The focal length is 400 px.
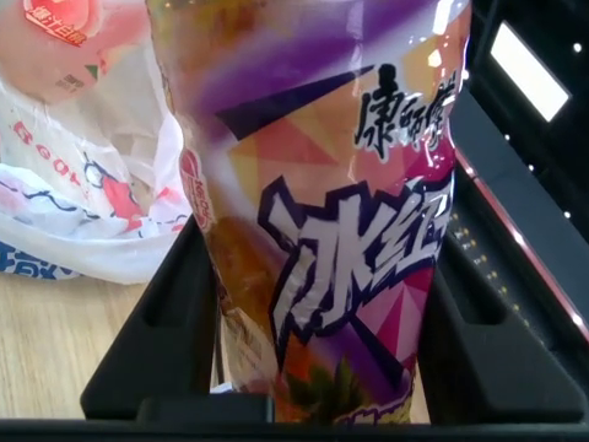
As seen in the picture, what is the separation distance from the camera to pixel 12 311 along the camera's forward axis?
174 mm

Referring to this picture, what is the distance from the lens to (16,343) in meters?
0.168

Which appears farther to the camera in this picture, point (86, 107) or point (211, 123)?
point (86, 107)

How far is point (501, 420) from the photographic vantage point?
0.212 ft

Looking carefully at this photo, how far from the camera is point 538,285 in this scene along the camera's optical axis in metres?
2.193

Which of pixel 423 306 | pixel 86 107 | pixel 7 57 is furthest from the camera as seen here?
pixel 86 107

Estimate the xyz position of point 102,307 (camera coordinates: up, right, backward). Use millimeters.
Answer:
(-50, -112, -229)

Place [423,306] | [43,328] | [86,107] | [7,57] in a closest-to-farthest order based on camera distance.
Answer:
[423,306]
[43,328]
[7,57]
[86,107]

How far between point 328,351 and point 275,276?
0.063ft

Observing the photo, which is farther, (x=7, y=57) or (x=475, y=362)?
(x=7, y=57)

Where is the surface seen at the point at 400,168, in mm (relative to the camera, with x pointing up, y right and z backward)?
(8, 17, -66)

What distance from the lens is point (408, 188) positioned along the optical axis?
0.223ft

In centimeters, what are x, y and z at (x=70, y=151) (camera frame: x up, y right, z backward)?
(5.1, -16.4, -28.6)

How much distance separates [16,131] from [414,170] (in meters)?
0.265

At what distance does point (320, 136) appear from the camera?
0.062 metres

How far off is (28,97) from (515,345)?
0.318 metres

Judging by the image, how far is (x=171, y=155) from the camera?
34.8 centimetres

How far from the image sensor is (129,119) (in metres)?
0.349

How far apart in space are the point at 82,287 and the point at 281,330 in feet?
0.609

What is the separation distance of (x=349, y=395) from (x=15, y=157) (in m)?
0.239

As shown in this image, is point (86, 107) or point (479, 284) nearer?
point (479, 284)

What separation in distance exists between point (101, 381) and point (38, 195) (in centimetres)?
12.1

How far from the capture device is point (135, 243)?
0.696 ft
